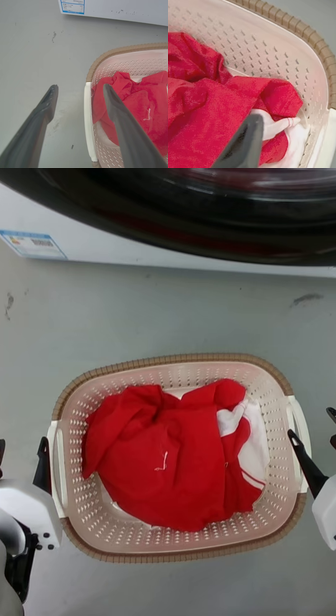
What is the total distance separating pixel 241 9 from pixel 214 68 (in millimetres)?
122

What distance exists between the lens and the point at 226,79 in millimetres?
370

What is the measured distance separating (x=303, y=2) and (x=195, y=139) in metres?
0.259

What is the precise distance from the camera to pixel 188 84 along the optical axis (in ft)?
1.110

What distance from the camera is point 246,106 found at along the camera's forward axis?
1.108 ft

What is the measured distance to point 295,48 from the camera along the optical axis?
26.9 cm

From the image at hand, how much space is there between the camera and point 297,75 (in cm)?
29.9

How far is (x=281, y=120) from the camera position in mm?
336

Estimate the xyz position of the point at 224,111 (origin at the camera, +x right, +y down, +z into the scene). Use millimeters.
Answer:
(-31, 32, 335)

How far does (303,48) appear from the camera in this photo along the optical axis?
25.6 centimetres

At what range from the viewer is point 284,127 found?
328 millimetres

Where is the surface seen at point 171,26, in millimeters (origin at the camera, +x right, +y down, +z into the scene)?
(-99, -72, 382)

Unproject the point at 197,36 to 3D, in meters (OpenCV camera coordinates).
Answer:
(-0.066, -0.059, 0.374)

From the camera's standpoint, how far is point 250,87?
1.139 ft
